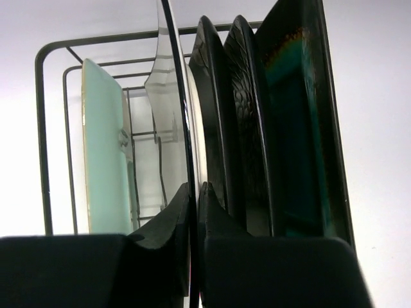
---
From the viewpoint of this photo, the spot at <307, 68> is 15.4 cm away.
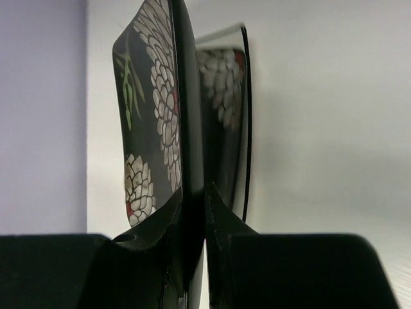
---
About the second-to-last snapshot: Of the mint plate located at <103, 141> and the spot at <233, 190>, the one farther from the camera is the mint plate located at <103, 141>.
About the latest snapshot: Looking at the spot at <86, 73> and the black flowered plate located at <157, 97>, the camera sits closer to the black flowered plate located at <157, 97>.
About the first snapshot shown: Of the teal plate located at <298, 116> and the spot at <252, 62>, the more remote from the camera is the teal plate located at <298, 116>.
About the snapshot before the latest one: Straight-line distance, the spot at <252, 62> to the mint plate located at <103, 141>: 13.6 cm.
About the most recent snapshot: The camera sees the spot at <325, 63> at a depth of 20.0 cm.
